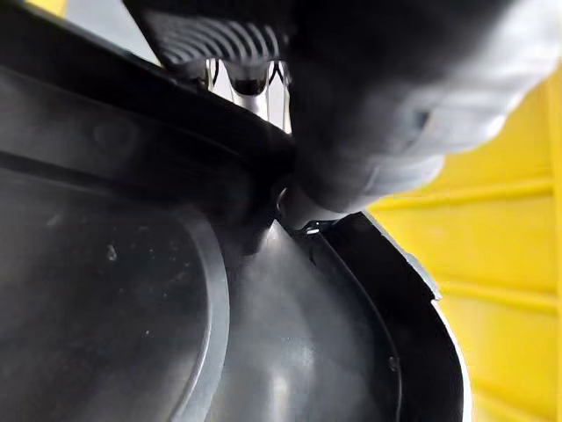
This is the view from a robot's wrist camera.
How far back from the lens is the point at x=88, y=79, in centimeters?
10.7 cm
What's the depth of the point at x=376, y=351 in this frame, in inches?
5.8 in
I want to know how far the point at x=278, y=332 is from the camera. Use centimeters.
13.7 cm
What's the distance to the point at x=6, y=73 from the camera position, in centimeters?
10.4 cm
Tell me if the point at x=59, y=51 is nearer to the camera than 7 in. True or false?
true
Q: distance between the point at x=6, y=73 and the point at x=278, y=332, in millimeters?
163 mm
